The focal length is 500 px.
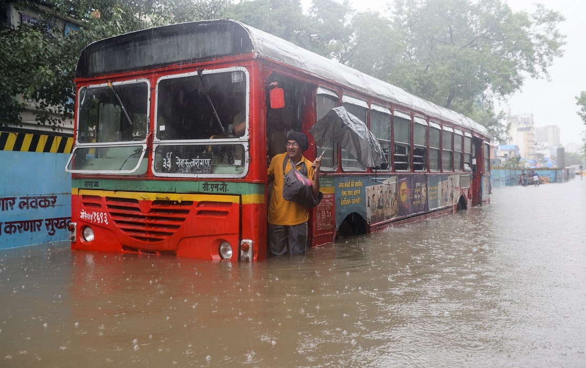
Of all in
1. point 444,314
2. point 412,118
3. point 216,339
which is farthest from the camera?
point 412,118

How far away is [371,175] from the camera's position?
825cm

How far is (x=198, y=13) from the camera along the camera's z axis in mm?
11391

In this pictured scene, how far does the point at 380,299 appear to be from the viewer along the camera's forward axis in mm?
4477

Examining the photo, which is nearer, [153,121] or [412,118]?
[153,121]

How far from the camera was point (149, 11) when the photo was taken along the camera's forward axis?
1088cm

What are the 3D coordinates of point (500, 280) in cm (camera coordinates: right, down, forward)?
(218, 102, 530)

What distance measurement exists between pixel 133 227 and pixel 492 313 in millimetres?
4105

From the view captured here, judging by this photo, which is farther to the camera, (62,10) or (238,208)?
(62,10)

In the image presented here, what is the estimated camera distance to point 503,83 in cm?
2562

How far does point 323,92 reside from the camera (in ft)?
21.9

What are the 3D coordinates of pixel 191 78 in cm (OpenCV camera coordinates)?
(-117, -121, 580)

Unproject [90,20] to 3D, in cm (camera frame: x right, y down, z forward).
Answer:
(-365, -294, 907)

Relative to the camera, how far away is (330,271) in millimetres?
5637

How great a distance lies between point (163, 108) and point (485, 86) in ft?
77.8

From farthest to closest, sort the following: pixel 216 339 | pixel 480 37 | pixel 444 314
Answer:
pixel 480 37
pixel 444 314
pixel 216 339

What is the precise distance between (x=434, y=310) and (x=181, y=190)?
3.13 metres

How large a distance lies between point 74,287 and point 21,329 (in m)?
1.29

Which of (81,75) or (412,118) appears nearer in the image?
(81,75)

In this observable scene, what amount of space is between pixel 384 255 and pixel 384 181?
217 centimetres

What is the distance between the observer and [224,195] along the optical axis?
559 cm

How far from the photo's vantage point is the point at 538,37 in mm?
27828

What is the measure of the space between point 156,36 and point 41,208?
12.9 feet
